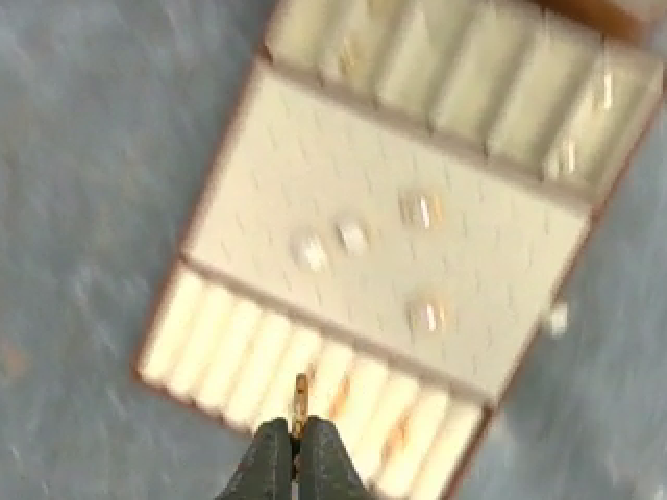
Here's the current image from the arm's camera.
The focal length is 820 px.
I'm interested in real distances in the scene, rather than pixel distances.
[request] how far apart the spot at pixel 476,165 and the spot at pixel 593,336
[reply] about 93 millimetres
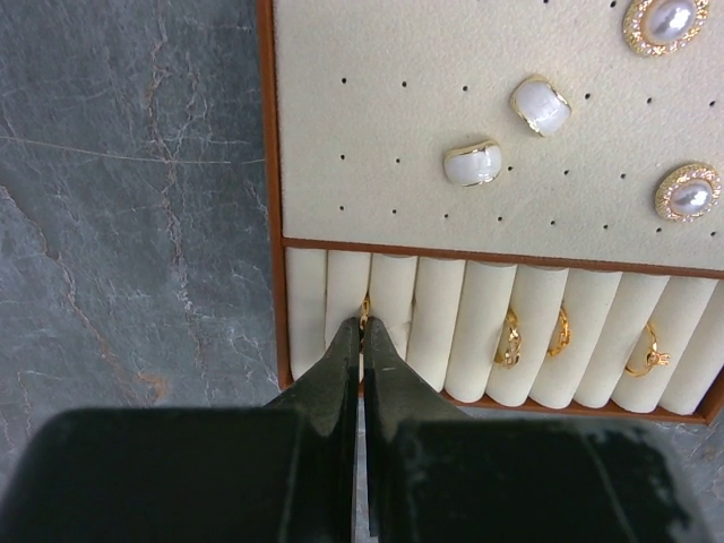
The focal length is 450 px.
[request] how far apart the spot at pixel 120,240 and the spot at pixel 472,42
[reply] about 134 millimetres
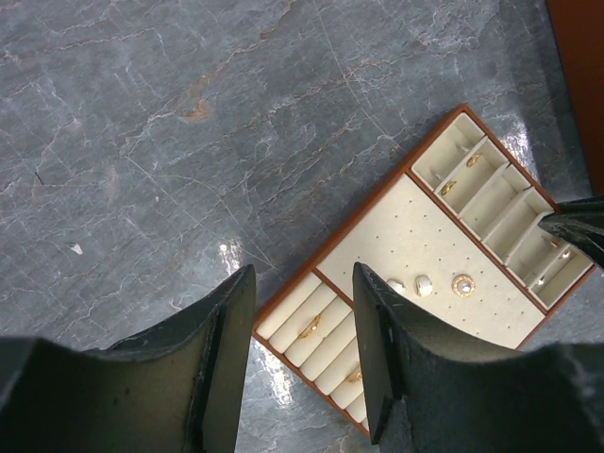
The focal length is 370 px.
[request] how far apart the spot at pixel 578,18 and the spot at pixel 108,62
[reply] about 325 millimetres
